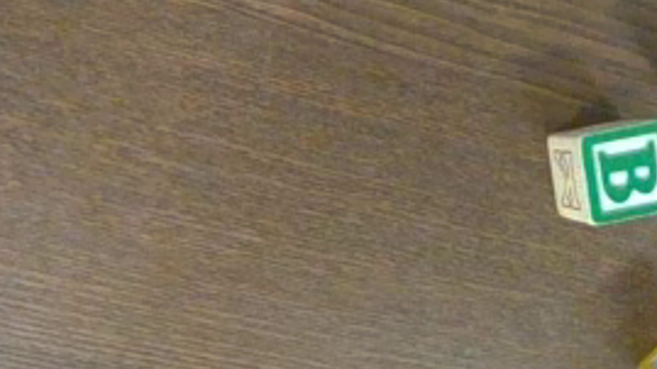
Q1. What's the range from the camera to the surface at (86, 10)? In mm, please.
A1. ~270 mm.

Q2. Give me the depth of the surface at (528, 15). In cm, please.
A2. ~28.0 cm.

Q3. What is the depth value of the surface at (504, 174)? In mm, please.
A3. ~283 mm.

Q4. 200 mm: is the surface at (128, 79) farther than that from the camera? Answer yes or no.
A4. Yes.

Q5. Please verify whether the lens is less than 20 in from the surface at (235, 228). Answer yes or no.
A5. Yes.

